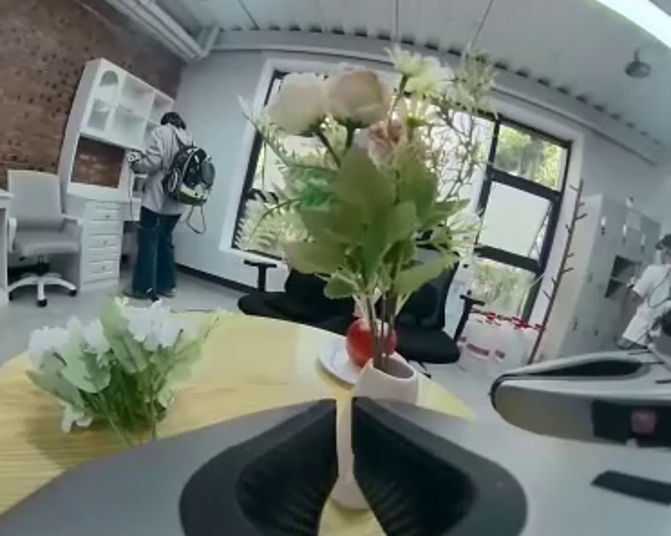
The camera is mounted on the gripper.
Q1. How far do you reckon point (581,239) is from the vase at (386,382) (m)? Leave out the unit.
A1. 2.93

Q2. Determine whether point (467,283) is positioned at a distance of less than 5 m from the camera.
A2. yes

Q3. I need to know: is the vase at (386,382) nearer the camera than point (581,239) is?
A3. yes

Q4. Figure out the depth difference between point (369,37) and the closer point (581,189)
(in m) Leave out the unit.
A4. 0.78

